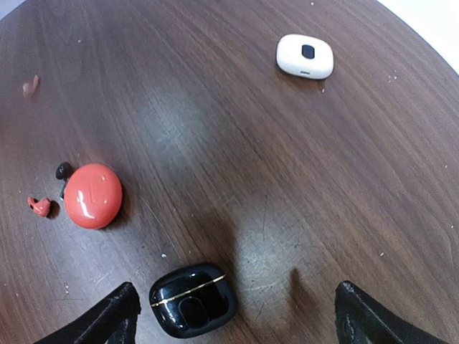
> move needed by the fingertips to reach the black charging case at (193, 301), gripper frame
Use metres.
0.025m left, 0.036m down, 0.024m forward.
> I'm aiming for the white charging case at (305, 56): left or right from here?
Right.
> Along the gripper's forward direction, how far do the fingertips have left to the white charging case at (305, 56) (metres)?
0.154m.
